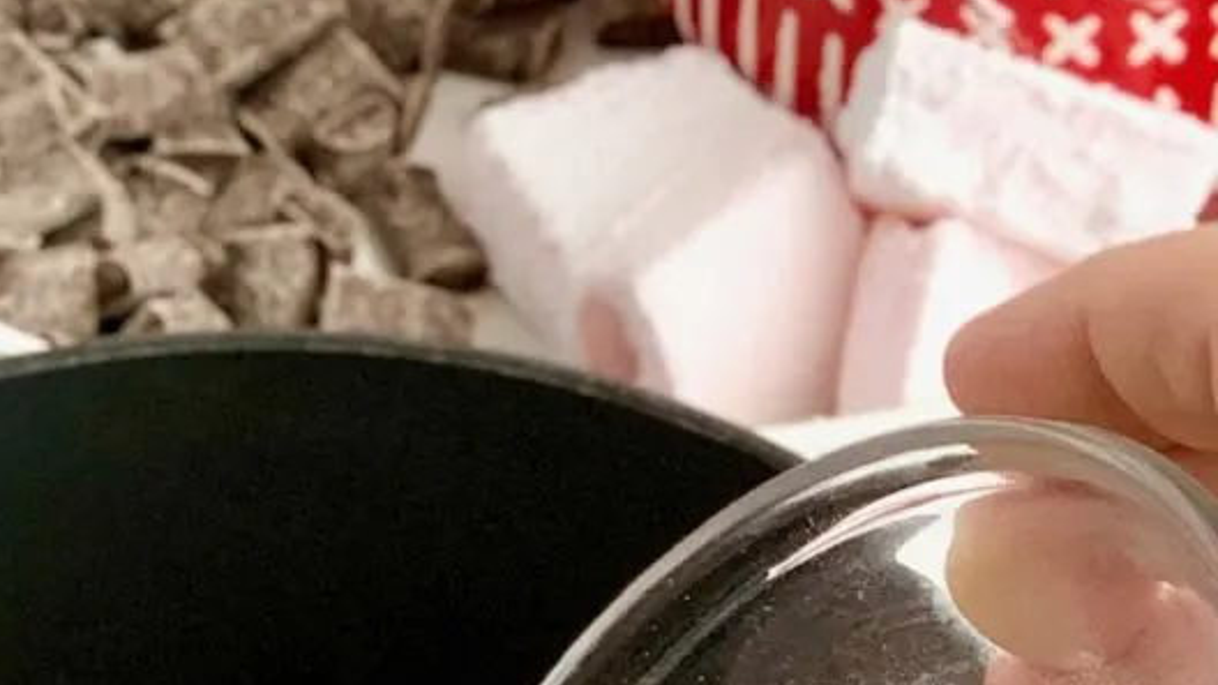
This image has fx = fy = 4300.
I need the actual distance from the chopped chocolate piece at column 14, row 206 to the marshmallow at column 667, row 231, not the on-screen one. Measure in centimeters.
Roughly 11.7cm.
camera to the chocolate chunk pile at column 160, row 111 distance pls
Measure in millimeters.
It's roughly 801mm from the lens.
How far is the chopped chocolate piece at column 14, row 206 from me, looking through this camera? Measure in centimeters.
Maybe 76.7cm.
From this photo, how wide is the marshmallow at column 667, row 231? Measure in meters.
0.056m
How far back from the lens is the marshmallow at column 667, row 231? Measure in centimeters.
The camera is 75.2cm from the marshmallow at column 667, row 231.
